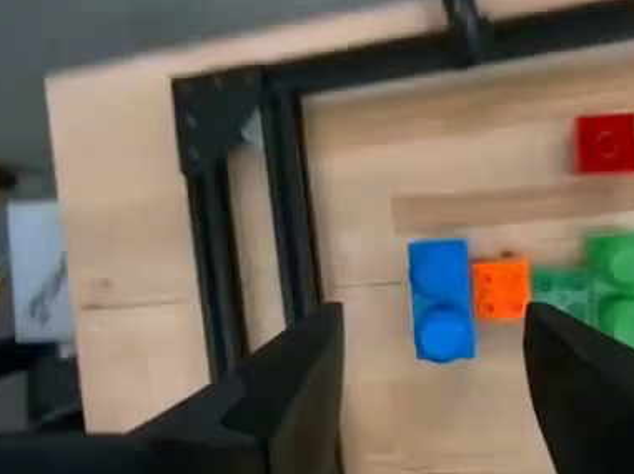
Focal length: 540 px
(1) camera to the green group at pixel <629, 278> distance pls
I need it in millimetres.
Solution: ~278 millimetres
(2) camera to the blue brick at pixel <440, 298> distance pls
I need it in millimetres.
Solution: ~279 millimetres
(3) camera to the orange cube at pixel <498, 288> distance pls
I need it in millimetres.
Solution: ~306 millimetres
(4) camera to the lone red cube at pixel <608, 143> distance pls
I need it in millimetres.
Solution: ~287 millimetres
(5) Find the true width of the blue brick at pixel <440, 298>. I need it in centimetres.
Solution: ~3.0 centimetres
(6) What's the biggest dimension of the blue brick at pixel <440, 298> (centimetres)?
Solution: ~6.3 centimetres
